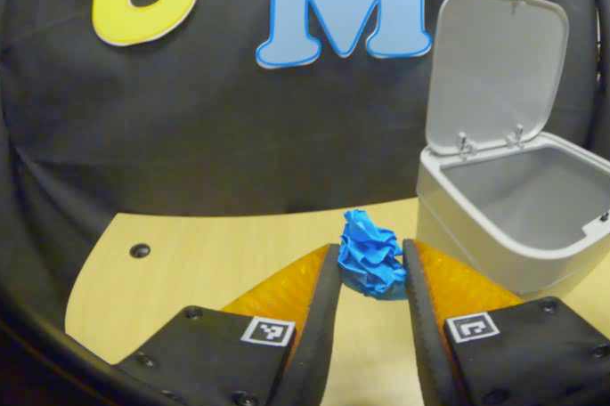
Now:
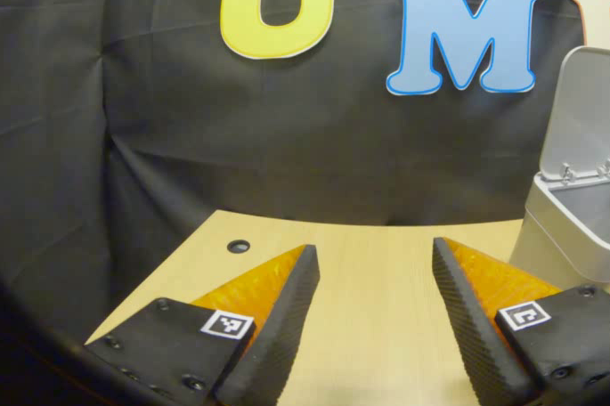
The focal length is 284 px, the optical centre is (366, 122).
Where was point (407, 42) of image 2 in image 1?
[277, 8]
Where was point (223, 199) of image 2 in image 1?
[121, 202]
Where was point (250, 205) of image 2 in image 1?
[145, 205]
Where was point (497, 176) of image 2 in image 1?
[396, 151]
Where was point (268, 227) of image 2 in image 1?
[166, 227]
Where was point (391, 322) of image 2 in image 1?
hidden
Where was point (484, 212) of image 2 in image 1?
[391, 189]
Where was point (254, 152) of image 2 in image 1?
[134, 148]
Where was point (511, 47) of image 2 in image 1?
[401, 7]
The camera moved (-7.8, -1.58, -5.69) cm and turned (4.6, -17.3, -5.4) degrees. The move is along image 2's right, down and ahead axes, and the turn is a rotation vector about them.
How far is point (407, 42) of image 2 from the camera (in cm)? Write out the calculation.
Same point in image 1: (277, 8)
Lens distortion: too large to triangulate
Depth: about 58.1 cm
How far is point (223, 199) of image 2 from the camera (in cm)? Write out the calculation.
Same point in image 1: (121, 202)
Lens distortion: too large to triangulate
Depth: about 69.2 cm
